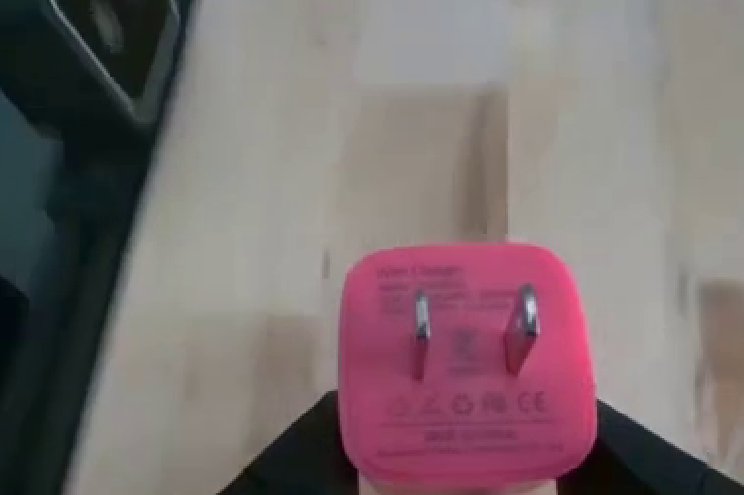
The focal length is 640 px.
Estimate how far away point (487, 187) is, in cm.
16.3
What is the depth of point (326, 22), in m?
0.188
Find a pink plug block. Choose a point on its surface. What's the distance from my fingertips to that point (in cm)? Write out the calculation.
Where the fingertips would meet: pixel (467, 412), depth ≈ 10.9 cm
Pink plug block: pixel (468, 415), depth ≈ 8.3 cm
Forward = object depth − fingertip depth = 8.3 − 10.9 = -2.6 cm
Right of the fingertips ≈ -0.2 cm
Down from the fingertips ≈ -0.4 cm
Straight-line distance = √(forward² + right² + down²) = √((-2.6)² + (-0.2)² + (-0.4)²) = 2.6 cm
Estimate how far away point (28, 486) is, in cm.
13.8
